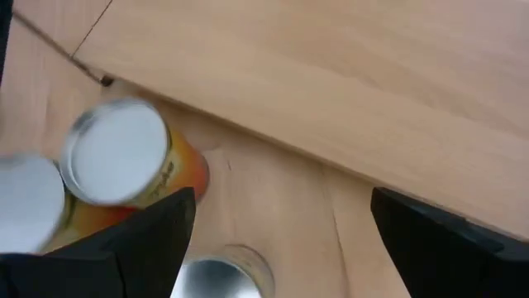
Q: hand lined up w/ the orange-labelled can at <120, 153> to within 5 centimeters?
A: no
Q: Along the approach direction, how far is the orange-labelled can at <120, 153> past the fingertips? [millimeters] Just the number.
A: 50
